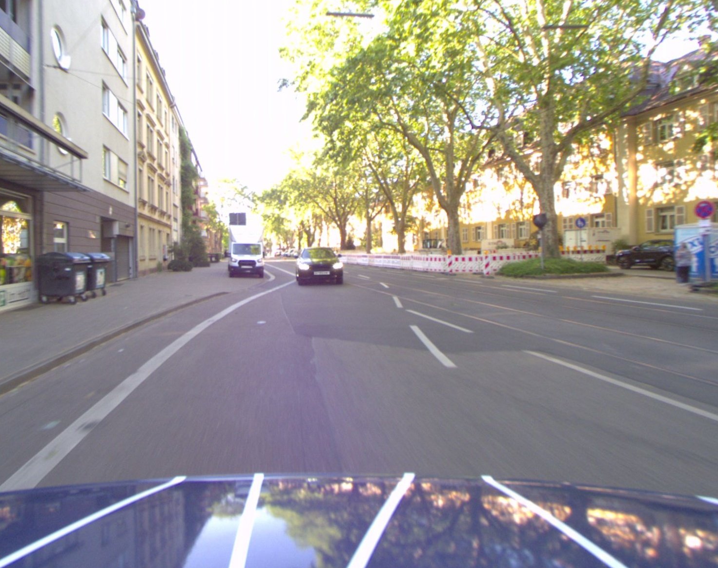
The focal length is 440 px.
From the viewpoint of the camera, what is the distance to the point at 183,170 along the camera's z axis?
4159 centimetres

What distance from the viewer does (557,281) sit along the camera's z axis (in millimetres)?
23098

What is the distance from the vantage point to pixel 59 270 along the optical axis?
1030cm

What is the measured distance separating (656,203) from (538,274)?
624 inches

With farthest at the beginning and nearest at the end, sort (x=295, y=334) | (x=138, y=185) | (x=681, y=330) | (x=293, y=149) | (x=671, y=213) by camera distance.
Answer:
(x=293, y=149) → (x=671, y=213) → (x=138, y=185) → (x=681, y=330) → (x=295, y=334)

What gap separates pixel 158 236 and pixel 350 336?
2491cm

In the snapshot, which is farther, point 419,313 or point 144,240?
point 144,240

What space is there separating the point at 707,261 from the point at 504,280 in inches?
294

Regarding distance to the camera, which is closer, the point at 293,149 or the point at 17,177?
the point at 17,177

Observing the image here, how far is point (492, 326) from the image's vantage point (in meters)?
10.3

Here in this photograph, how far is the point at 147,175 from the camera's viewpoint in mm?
25225

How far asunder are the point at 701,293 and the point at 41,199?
1980 centimetres

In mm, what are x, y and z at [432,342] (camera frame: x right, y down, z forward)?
(1121, 992, 8356)

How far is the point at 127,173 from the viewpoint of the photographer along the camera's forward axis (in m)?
20.3

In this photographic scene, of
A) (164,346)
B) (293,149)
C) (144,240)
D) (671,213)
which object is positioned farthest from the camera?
(293,149)

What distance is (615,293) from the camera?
18.4 m

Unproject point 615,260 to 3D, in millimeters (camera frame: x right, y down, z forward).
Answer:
(15231, -1673, 32163)

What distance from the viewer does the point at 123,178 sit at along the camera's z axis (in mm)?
19576

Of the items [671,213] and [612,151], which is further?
[612,151]

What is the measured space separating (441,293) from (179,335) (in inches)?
408

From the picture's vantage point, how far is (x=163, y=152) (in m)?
31.1

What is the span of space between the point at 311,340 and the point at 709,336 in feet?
22.9

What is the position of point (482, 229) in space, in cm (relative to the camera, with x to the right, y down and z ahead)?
(1277, -626, 5357)
